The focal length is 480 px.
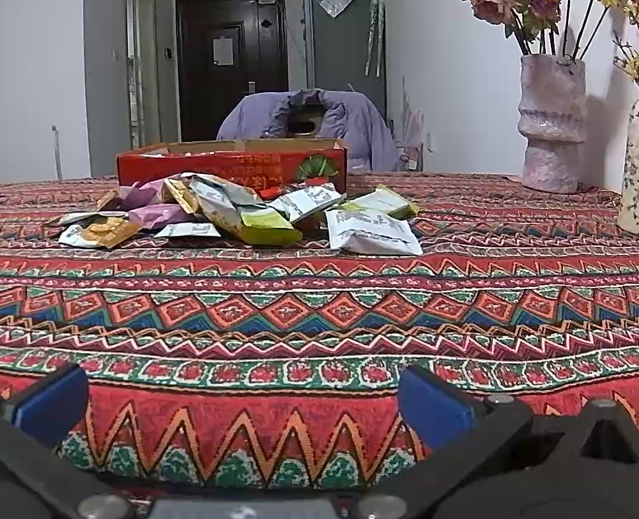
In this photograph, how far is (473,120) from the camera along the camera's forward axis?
1536 mm

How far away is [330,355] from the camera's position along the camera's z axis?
24.2cm

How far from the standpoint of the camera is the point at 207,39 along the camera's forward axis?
15.165 ft

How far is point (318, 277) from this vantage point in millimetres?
361

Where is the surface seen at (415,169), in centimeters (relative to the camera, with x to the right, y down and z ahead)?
(47.5, -43.5, 226.2)

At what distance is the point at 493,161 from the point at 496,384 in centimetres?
129.9

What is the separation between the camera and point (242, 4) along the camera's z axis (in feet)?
14.79

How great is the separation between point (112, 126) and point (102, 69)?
438 mm

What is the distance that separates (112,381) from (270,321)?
112 mm

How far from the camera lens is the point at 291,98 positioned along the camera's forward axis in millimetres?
1462

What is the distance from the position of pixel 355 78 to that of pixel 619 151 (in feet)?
8.88

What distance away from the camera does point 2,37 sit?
2.49 metres

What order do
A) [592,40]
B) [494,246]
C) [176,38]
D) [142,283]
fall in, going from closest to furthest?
[142,283] < [494,246] < [592,40] < [176,38]

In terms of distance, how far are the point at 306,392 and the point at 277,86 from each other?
501.9 centimetres

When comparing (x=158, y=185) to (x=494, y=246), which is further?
(x=158, y=185)

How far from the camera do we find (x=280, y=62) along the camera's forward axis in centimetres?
475.1

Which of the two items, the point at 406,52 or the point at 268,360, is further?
the point at 406,52

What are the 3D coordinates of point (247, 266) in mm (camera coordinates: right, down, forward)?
(-58, 6, 383)

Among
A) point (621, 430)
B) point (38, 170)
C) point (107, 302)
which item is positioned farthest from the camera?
point (38, 170)

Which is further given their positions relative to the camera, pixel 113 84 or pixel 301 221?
pixel 113 84

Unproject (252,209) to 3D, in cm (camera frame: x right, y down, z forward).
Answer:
(-7.2, -5.4, 50.7)

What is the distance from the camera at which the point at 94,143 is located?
2.89 metres

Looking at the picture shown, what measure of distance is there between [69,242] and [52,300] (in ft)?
0.50
